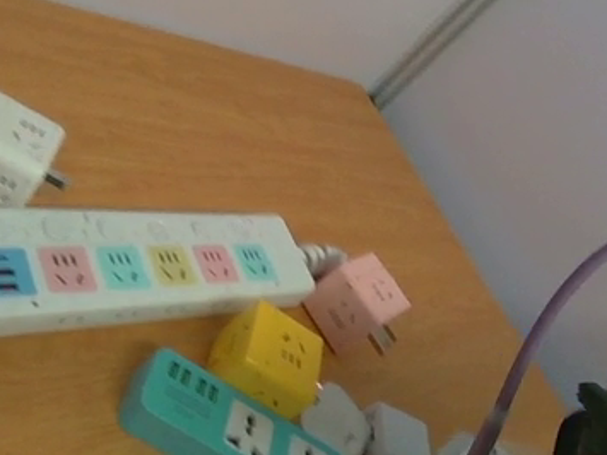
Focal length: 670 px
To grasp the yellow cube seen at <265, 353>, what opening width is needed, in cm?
~7.8 cm
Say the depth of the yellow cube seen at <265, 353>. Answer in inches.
~17.5 in
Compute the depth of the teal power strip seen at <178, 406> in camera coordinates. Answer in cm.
~41.2 cm
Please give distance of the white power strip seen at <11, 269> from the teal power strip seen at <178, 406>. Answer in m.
~0.132 m
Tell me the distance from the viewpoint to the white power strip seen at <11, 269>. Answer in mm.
~402 mm
